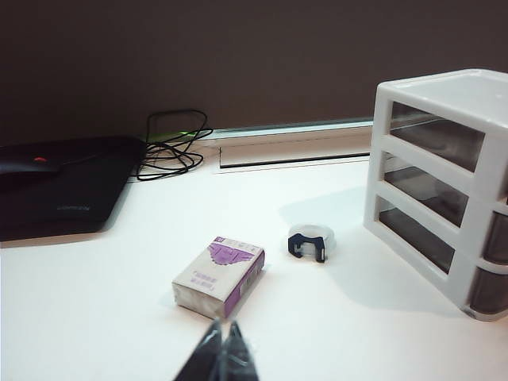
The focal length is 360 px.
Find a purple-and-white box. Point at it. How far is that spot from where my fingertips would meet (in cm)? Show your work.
Where the fingertips would meet: pixel (225, 335), depth ≈ 9.5 cm
Purple-and-white box: pixel (217, 278), depth ≈ 30.8 cm
Forward = object depth − fingertip depth = 30.8 − 9.5 = 21.3 cm
Right of the fingertips ≈ -2.7 cm
Down from the fingertips ≈ 3.6 cm
Total distance = √(forward² + right² + down²) = √(21.3² + (-2.7)² + 3.6²) = 21.8 cm
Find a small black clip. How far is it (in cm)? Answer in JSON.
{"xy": [295, 241], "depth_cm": 36.7}
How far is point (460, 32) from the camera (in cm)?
61.0
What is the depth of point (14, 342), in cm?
29.4
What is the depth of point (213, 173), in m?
0.556
